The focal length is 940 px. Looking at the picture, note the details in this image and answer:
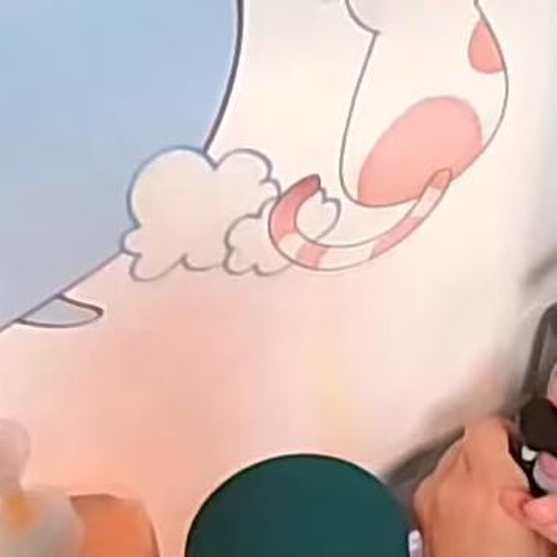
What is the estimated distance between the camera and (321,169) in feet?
1.289

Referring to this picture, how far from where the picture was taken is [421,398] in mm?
528

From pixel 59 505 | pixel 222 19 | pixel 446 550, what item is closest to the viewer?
pixel 222 19

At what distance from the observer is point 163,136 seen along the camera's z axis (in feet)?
1.150

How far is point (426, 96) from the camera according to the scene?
15.64 inches

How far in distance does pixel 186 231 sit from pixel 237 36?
8.0 centimetres

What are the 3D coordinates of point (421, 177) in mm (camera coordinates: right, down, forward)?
(65, -45, 426)

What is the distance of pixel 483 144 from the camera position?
429 millimetres

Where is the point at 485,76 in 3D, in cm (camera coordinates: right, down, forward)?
(8.8, -8.5, 40.5)

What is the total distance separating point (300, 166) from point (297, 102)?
0.030 meters

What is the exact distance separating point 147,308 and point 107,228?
5.0cm

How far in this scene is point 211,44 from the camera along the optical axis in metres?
0.336

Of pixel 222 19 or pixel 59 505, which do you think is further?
pixel 59 505

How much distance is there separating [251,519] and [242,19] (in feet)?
0.863

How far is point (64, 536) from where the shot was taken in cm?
38.4

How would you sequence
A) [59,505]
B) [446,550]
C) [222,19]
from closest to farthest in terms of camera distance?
[222,19]
[59,505]
[446,550]

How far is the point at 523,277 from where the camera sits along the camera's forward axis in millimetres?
508

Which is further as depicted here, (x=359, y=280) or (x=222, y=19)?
(x=359, y=280)

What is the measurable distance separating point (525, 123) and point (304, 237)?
118mm

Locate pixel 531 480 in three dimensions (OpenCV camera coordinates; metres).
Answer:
(0.118, 0.094, 0.425)

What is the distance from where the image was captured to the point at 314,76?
36.2cm

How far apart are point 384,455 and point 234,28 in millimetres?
285

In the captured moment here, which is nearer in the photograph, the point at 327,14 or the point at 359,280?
the point at 327,14
